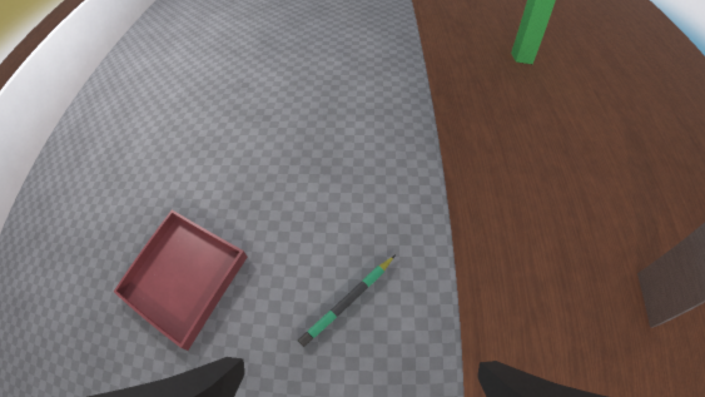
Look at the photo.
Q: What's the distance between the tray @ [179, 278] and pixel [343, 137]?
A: Roughly 29.0 cm.
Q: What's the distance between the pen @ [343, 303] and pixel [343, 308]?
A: Roughly 0.5 cm.
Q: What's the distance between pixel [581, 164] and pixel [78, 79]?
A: Roughly 209.8 cm.
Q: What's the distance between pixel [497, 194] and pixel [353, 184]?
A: Roughly 121.0 cm.
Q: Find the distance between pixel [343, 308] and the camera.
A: Roughly 35.5 cm.
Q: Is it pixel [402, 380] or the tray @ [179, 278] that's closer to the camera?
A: Pixel [402, 380].
